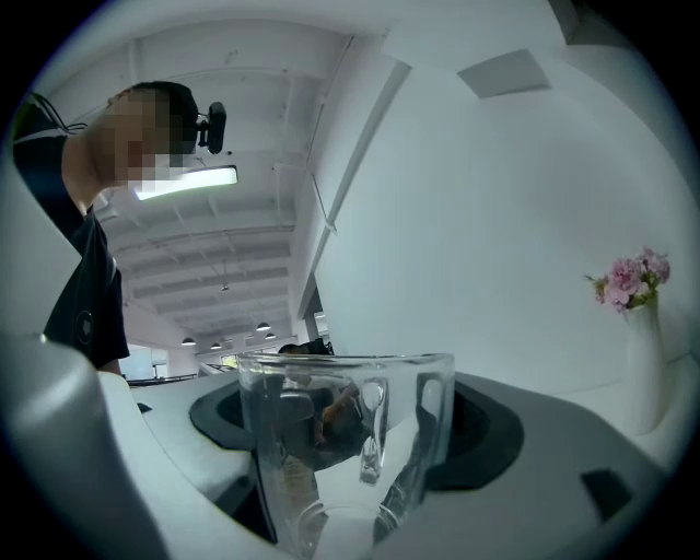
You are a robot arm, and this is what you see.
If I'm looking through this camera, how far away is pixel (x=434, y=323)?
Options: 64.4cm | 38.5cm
64.4cm
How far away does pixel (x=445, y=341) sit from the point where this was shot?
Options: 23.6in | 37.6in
23.6in
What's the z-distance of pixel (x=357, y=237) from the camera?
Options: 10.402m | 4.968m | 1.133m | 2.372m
1.133m
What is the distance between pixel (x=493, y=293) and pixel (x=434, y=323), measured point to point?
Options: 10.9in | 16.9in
10.9in
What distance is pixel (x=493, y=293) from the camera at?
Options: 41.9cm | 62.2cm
41.9cm
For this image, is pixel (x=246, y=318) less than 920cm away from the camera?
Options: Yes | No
Yes
